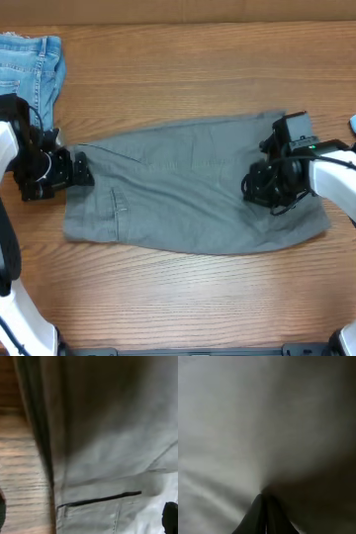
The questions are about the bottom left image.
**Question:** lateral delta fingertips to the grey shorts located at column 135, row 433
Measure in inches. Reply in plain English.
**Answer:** The off-center distance of the grey shorts located at column 135, row 433 from the gripper centerline is 1.3 inches right.

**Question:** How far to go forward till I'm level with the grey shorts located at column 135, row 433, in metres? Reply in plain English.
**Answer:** Along the gripper's pointing direction, the grey shorts located at column 135, row 433 lies ahead of the fingertips by 0.025 metres.

